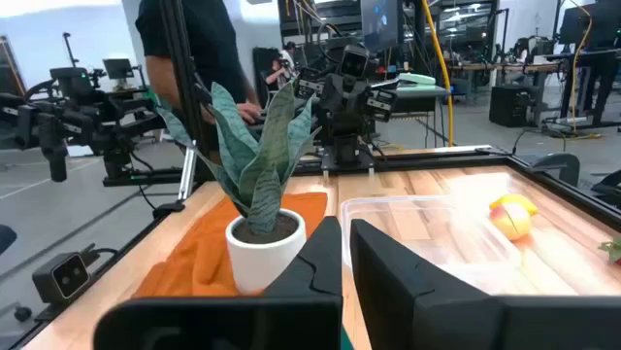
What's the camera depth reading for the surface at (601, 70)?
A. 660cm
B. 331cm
B
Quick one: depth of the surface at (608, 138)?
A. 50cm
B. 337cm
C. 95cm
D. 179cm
B
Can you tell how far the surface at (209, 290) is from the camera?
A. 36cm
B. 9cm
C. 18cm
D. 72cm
A
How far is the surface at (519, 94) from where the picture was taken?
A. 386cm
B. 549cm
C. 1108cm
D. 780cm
A
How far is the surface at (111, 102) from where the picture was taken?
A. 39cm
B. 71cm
B
